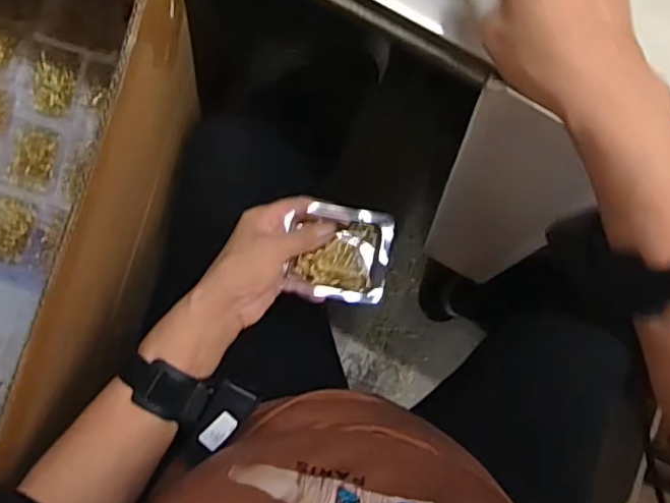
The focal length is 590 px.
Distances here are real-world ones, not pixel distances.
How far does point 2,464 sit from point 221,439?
14.7 cm

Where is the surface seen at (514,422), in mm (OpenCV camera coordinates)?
(198, 188, 651)

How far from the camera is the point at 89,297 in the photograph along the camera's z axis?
1.510 feet

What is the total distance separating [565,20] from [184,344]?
0.323m

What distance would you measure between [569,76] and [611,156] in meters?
0.043

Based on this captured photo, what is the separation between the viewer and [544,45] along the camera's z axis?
28.7 centimetres

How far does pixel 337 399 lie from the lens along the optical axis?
530 millimetres

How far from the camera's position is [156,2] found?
41.0 cm

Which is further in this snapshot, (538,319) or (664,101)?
(538,319)

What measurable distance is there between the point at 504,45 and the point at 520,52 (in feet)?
0.037

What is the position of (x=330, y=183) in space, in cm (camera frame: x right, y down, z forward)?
(-0.5, -8.0, 69.2)

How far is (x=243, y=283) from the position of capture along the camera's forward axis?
1.454 ft

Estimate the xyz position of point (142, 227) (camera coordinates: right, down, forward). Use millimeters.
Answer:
(-176, -22, 537)

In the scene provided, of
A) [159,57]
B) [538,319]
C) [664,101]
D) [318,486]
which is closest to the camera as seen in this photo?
[664,101]

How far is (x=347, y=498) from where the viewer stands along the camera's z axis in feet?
1.152

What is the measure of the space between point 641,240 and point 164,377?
319 millimetres

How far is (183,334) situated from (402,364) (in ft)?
2.423

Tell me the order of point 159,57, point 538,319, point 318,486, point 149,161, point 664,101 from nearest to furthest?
point 664,101 → point 318,486 → point 159,57 → point 149,161 → point 538,319

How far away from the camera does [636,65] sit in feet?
0.926

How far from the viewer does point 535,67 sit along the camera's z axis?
0.961ft

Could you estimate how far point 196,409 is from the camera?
1.456 feet

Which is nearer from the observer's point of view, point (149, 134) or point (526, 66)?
point (526, 66)

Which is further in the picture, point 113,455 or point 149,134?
point 149,134
